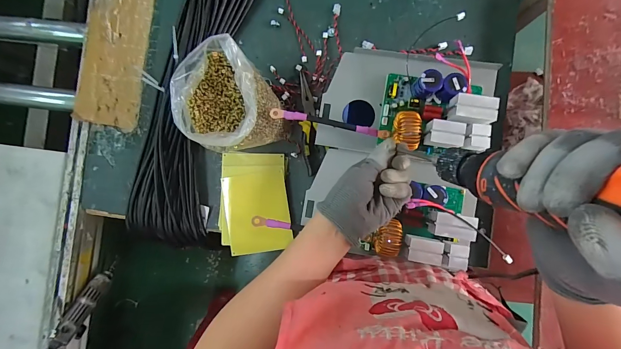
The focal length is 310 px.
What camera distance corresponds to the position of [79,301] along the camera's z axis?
636 mm

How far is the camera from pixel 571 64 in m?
0.508

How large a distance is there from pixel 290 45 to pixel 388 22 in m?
0.197

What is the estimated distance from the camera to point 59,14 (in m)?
0.859

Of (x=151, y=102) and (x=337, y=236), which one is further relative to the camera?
(x=151, y=102)

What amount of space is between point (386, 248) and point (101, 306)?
1.345m

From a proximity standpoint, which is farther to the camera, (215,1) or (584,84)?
(215,1)

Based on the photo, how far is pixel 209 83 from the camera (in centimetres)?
53.0

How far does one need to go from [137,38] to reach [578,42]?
0.821 metres

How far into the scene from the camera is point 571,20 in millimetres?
508

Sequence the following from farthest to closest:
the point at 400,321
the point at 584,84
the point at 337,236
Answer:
the point at 584,84
the point at 337,236
the point at 400,321

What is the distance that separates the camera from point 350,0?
0.606 m

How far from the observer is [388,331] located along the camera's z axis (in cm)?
23.2

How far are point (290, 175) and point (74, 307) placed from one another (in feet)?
1.704

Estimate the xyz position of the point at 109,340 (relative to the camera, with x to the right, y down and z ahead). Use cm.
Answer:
(-85.3, 70.7, 131.0)

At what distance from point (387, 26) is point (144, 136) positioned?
53.8 centimetres

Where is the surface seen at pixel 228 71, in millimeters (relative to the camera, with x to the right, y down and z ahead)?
(-140, -177, 531)

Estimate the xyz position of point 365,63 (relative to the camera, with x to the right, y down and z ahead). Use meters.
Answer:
(0.091, -0.186, 0.513)

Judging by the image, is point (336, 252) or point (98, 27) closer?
point (336, 252)

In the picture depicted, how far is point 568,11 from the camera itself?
0.509 metres

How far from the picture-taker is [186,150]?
0.609m

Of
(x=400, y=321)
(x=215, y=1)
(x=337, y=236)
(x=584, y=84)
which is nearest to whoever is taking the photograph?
(x=400, y=321)

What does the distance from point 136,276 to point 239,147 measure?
1.190 meters
